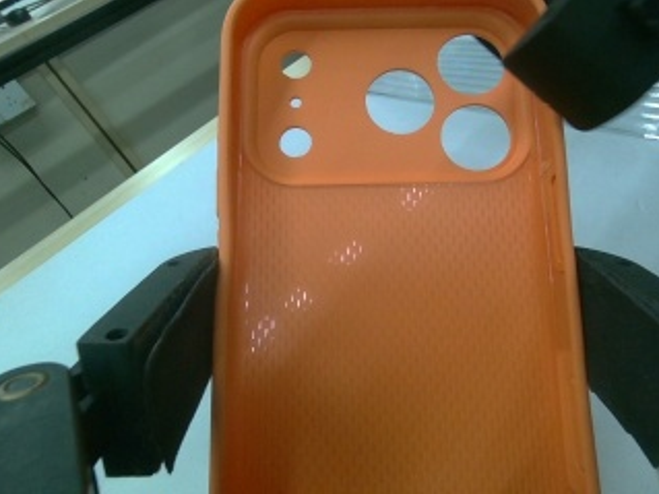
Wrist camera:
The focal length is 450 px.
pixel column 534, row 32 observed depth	0.08 m
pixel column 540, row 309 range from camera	0.09 m
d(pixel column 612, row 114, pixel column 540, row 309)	0.04 m
